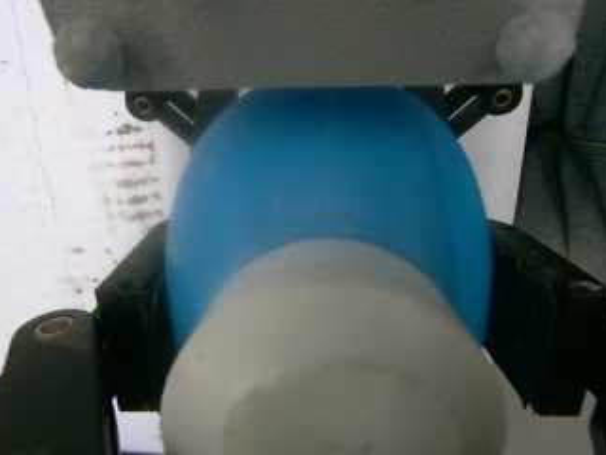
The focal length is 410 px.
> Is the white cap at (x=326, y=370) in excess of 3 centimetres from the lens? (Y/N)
Y
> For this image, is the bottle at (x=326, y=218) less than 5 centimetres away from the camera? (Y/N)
N
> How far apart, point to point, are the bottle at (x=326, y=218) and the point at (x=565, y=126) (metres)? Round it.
approximately 0.39 metres
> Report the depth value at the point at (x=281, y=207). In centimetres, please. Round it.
approximately 7 centimetres
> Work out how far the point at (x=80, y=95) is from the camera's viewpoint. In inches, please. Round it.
approximately 10 inches
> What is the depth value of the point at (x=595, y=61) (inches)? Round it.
approximately 13 inches
